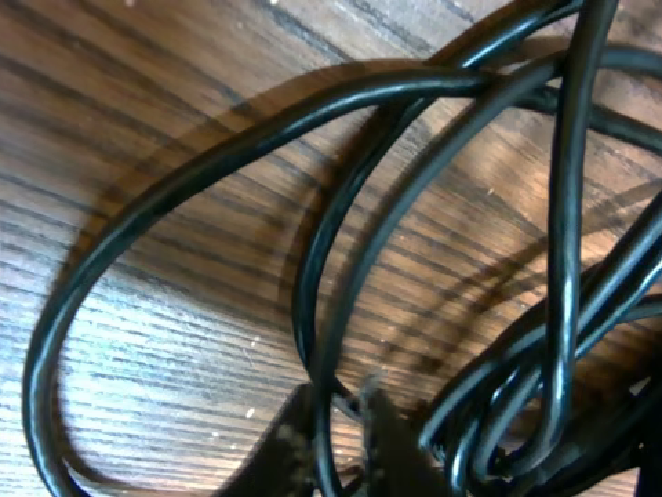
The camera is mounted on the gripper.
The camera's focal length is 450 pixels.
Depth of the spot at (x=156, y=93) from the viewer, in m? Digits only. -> 0.067
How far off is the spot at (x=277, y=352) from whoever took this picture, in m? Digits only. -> 0.100
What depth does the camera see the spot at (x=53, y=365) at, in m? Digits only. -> 0.085
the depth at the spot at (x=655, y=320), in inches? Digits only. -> 5.1
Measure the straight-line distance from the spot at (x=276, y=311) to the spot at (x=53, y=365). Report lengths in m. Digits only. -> 0.043
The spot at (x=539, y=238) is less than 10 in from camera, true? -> Yes.
